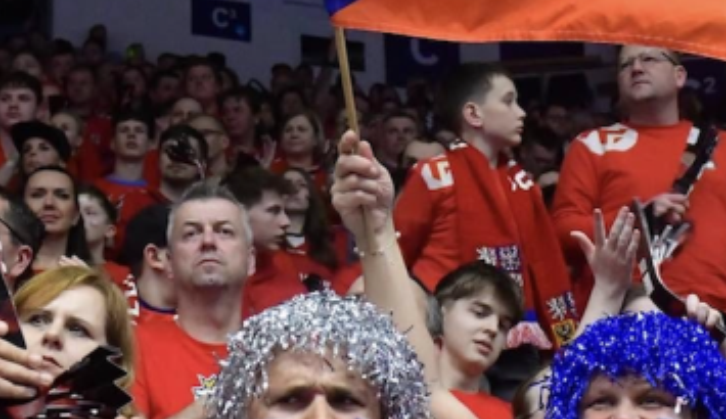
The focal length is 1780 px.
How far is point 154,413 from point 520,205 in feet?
7.78

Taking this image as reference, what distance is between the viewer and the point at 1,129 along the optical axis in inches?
325

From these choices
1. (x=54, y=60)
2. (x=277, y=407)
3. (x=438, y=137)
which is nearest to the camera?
(x=277, y=407)

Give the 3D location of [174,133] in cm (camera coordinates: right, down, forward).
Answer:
(-81, -33, 775)

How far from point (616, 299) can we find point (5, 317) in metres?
2.24

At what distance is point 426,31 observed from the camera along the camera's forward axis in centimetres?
352

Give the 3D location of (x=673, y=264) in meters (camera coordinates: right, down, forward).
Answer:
(1.08, 0.19, 6.18)

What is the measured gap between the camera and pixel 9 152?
8.07 m

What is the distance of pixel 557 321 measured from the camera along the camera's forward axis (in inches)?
258

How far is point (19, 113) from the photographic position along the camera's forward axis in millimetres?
8223

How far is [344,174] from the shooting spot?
3477 millimetres

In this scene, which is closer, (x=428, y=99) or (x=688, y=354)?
(x=688, y=354)

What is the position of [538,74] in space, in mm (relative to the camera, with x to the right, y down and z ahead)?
(1708, -1311, 17277)

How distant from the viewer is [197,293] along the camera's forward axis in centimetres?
509

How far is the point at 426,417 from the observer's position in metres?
3.16

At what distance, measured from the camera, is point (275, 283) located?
662cm

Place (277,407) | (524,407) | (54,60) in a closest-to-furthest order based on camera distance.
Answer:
(277,407), (524,407), (54,60)

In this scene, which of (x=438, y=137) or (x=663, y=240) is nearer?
(x=663, y=240)

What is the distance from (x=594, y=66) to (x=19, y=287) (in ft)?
42.6

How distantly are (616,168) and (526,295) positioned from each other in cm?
65

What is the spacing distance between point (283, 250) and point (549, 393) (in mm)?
3731

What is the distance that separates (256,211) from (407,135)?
3.65 m

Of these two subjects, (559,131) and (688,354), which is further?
(559,131)
